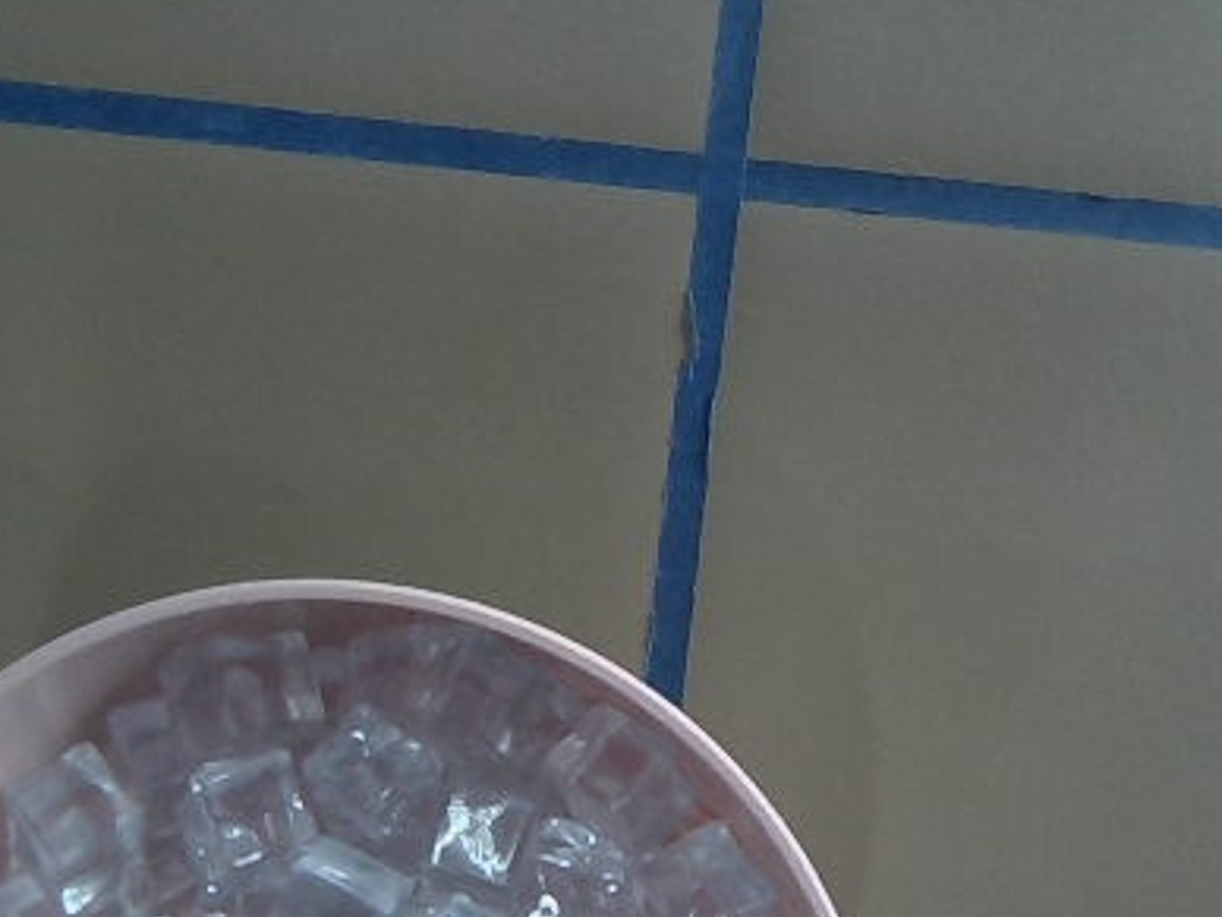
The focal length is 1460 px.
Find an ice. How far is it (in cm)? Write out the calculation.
Pixel: (77, 830)
Edge pixels: (30, 772), (117, 888)
Span in pixels = √((117 − 30)² + (888 − 772)²) = 145 px
Real span ≈ 2.9 cm
Depth = focal length × real span / span in pixels = 1460 × 2.9 / 145 = 29.2 cm
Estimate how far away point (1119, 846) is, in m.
0.350
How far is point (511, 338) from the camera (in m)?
0.353
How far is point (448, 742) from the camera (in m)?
0.292
